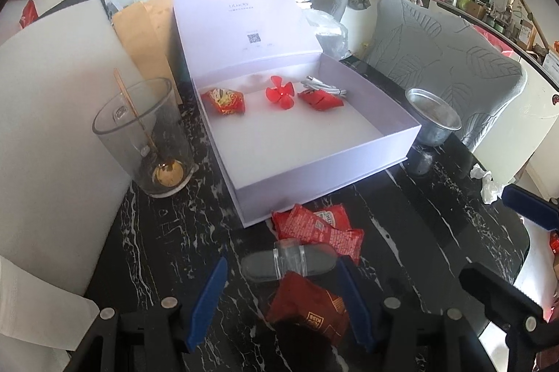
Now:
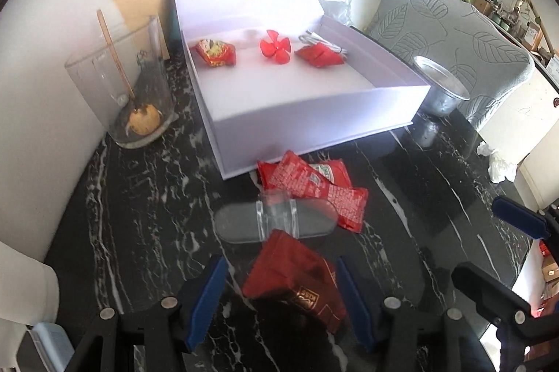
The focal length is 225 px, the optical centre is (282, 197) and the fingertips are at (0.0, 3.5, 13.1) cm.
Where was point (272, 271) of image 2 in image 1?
[287, 301]
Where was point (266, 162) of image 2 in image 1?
[279, 212]
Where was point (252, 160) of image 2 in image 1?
[267, 211]
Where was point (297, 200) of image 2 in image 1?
[304, 246]
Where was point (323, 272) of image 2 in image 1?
[326, 300]
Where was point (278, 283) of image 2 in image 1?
[292, 311]
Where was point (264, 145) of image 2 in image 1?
[276, 199]
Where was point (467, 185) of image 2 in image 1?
[458, 212]
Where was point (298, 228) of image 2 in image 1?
[306, 268]
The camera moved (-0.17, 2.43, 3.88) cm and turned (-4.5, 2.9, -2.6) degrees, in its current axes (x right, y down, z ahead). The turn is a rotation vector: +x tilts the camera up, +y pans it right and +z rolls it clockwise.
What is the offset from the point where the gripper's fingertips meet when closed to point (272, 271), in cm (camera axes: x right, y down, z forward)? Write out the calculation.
In image 1: (287, 301)
Lens distortion: too large to triangulate
Estimated depth ~ 11.6 cm
Right of the camera ~ -0.5 cm
Down from the camera ~ 4.0 cm
From the fingertips = (right, down, depth) - fingertips = (-0.5, 4.0, 11.6) - (0.0, 3.5, 13.1) = (-0.5, 0.5, -1.5) cm
Between the fingers? yes
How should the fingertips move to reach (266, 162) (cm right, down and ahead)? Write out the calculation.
In image 1: (279, 212)
Lens distortion: small
Corrected for the turn = (279, 212) rotated by (4.5, -2.9, 2.6) degrees = (267, 194)
Parallax in y = 194 - 162 = 32 px
Pixels from centre = 194 - 197 = -3 px
Depth = (focal length * move down - pixels from centre * move ahead) / parallax = (225 * 2.43 - (-3) * 3.88) / 32 = (546.75 - (-11.64)) / 32 = 558.39 / 32 = 17.4 cm
Right of the camera = (x - centre x) * depth / focal length = (266 - 282) * 17.4 / 225 = -1.2 cm
Down from the camera = (y - centre y) * depth / focal length = (162 - 197) * 17.4 / 225 = -2.7 cm
From the fingertips = (right, down, depth) - fingertips = (-1.2, -2.7, 17.4) - (0.0, 3.5, 13.1) = (-1.2, -6.2, 4.3) cm
Between the fingers? no
